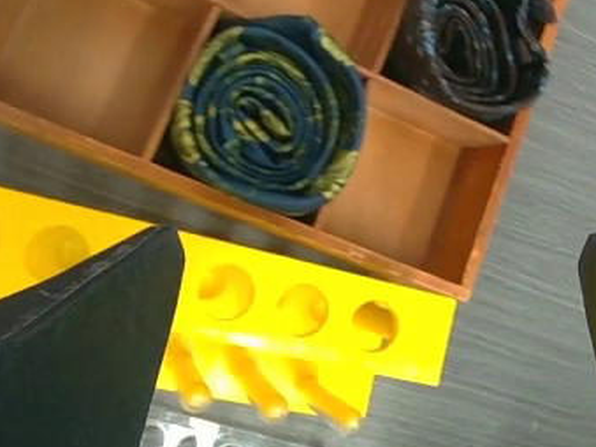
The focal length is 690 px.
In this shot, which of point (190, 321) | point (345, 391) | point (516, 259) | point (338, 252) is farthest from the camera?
point (516, 259)

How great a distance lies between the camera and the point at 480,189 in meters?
0.366

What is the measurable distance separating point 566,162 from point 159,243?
345mm

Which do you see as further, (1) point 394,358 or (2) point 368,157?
(2) point 368,157

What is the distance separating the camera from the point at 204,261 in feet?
0.917

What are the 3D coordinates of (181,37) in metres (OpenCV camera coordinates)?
(-0.059, -0.096, 0.360)

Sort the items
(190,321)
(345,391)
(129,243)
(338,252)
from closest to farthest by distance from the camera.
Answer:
(129,243)
(190,321)
(338,252)
(345,391)

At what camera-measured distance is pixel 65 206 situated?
0.883 feet

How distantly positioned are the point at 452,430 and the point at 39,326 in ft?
1.125

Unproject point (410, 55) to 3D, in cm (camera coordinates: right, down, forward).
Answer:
(5.6, -8.4, 33.6)

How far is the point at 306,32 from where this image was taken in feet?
1.037

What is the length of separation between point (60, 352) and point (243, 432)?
283 mm

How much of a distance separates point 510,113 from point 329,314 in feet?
0.484

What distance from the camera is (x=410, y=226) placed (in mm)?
391

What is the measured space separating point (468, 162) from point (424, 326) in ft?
0.411

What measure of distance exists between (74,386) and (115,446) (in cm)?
2.1

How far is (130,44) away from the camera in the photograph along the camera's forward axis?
1.170 feet

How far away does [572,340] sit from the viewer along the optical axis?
0.418 metres

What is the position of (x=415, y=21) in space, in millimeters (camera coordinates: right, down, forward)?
(58, -99, 329)

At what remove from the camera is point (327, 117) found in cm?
32.9

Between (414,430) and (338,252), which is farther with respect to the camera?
(414,430)

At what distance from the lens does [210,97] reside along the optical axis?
326mm

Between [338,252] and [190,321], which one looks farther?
[338,252]
